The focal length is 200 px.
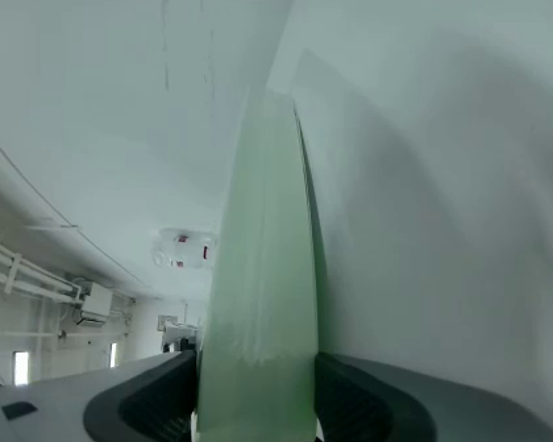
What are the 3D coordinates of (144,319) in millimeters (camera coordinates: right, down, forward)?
(-3469, 2511, 4095)

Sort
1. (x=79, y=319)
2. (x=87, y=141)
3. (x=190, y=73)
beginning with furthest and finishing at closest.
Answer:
(x=79, y=319), (x=87, y=141), (x=190, y=73)

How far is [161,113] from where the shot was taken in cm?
62.4

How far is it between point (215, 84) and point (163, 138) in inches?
12.41

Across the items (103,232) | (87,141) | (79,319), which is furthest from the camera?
(79,319)

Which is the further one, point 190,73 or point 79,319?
point 79,319

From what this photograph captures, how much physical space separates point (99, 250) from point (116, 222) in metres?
0.849

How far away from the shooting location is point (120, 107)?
1.824 ft

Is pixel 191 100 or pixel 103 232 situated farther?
pixel 103 232

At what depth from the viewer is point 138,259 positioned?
191.0cm

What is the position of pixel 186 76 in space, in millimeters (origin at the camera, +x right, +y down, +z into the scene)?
(-268, -467, 531)

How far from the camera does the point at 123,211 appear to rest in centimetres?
109.9

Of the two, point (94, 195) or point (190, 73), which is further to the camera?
point (94, 195)

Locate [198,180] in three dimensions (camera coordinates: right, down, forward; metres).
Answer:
(-0.395, -0.214, 0.967)

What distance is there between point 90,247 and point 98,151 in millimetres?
1536

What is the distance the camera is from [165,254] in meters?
1.311

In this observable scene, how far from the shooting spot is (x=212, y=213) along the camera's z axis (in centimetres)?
124.6

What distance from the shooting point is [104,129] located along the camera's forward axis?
1.998 feet

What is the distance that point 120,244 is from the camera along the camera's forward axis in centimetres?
151.7

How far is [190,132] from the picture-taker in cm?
71.8

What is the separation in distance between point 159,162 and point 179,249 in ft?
2.464

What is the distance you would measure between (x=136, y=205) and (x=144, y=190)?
198 mm

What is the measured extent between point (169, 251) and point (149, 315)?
4450mm
